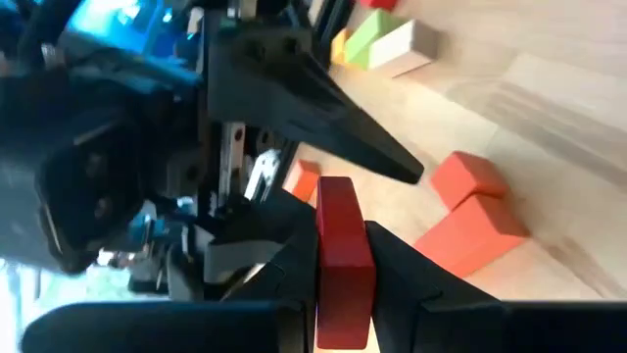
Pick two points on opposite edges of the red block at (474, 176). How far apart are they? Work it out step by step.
True size ≈ 4.0 cm
Endpoints: (442, 199), (492, 164)
Size in pixels = √((492 − 442)² + (199 − 164)²) = 61 px
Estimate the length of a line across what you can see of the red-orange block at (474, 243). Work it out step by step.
True size ≈ 3.9 cm
Endpoints: (450, 214), (490, 262)
Size in pixels = √((490 − 450)² + (262 − 214)²) = 62 px
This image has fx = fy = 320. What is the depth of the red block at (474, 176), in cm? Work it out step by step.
Distance = focal length × true size / size in pixels = 320 × 4.0 / 61 = 21.0 cm
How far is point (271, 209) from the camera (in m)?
0.17
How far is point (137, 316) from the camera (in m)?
0.04
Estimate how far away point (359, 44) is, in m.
0.34
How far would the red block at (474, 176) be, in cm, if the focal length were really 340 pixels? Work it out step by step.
Distance = focal length × true size / size in pixels = 340 × 4.0 / 61 = 22.3 cm
